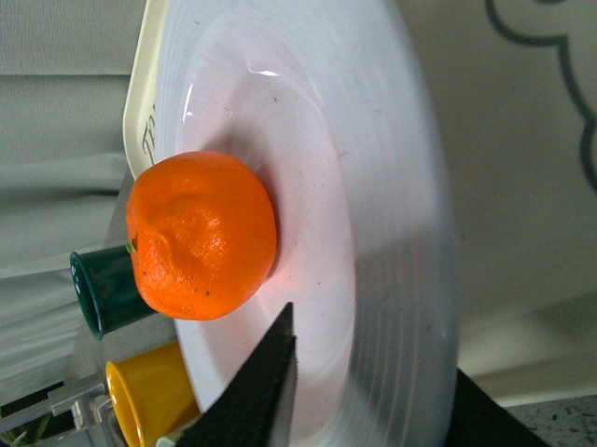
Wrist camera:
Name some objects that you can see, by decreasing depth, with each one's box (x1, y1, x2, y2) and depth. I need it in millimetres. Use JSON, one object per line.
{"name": "dark green cup", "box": [70, 246, 155, 340], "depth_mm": 295}
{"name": "yellow cup", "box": [105, 342, 200, 447], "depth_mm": 282}
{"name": "gray curtain", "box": [0, 0, 145, 404], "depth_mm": 229}

